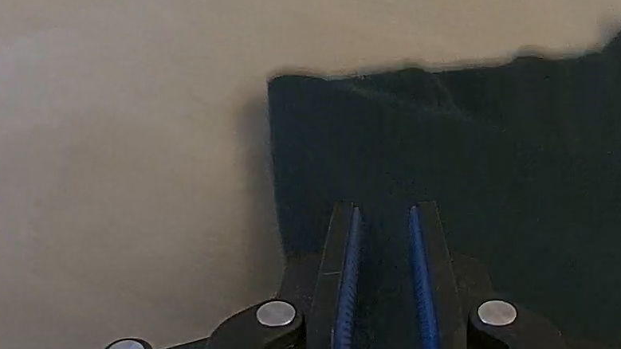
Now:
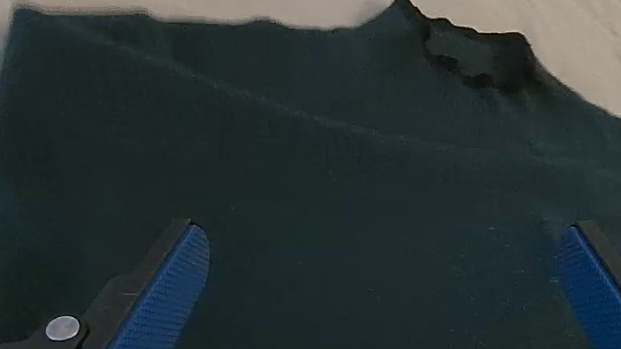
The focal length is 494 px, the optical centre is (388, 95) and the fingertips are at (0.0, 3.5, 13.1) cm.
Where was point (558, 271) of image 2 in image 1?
out of view
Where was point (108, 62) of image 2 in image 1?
[399, 123]
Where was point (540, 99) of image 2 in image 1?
out of view
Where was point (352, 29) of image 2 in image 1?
[603, 51]
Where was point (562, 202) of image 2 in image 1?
out of view
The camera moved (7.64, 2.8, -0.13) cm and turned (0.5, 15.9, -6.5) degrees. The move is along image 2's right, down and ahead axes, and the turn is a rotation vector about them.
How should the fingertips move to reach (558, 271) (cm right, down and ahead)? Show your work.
In image 1: out of view, so can't triangulate
Depth by eye ~ 26.6 cm
Right of the camera ~ 10.0 cm
Down from the camera ~ 10.4 cm
From the fingertips = (right, down, depth) - fingertips = (10.0, 10.4, 26.6) - (0.0, 3.5, 13.1) = (10.0, 6.9, 13.5) cm
Between the fingers? no
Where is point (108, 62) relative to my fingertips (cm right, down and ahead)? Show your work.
In image 1: (399, 123)
Lens distortion: too large to triangulate
Depth by eye ~ 21.7 cm
Right of the camera ~ -13.9 cm
Down from the camera ~ -1.6 cm
From the fingertips = (right, down, depth) - fingertips = (-13.9, -1.6, 21.7) - (0.0, 3.5, 13.1) = (-13.9, -5.1, 8.6) cm
Between the fingers? no
